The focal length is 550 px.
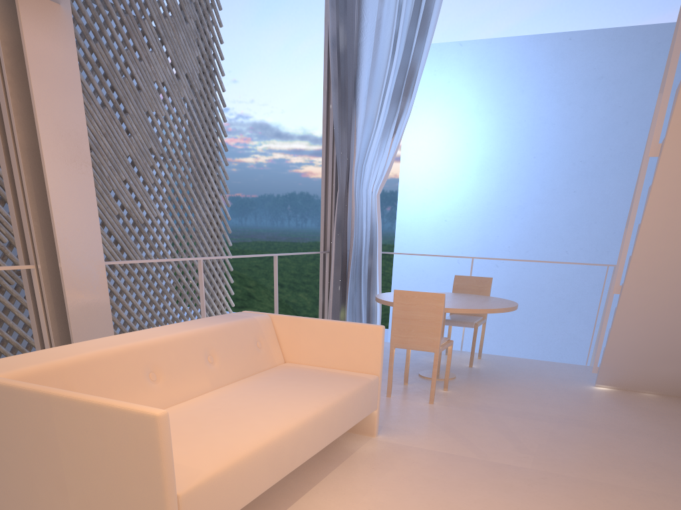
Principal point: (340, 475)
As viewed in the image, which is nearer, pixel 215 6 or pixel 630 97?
pixel 215 6

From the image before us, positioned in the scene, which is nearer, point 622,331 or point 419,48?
point 622,331

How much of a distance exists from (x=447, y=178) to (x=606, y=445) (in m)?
7.88

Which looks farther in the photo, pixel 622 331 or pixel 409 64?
pixel 409 64

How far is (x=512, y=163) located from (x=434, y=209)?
4.08ft

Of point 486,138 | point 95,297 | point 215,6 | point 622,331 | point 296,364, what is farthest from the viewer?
point 486,138

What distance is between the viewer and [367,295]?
3014 millimetres

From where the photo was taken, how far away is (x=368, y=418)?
1735mm

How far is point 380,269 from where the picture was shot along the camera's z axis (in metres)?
2.98

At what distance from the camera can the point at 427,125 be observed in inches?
320

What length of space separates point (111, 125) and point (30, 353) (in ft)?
10.8

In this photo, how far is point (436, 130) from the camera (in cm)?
809

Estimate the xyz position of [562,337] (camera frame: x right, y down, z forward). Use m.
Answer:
(3.42, -2.12, 8.40)

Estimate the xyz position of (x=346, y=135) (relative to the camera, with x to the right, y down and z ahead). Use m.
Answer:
(0.03, -1.68, 2.71)

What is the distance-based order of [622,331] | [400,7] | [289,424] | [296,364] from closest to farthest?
1. [289,424]
2. [296,364]
3. [622,331]
4. [400,7]

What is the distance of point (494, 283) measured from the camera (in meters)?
8.53

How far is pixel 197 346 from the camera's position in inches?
56.0

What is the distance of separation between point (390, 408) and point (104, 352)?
1110 mm

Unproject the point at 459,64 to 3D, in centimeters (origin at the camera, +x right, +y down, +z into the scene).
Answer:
(167, -577, 768)

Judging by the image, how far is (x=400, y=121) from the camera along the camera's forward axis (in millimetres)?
2673

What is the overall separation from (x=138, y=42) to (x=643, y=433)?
161 inches

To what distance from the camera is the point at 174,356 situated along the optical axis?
1.34 m

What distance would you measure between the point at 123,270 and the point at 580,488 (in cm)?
360
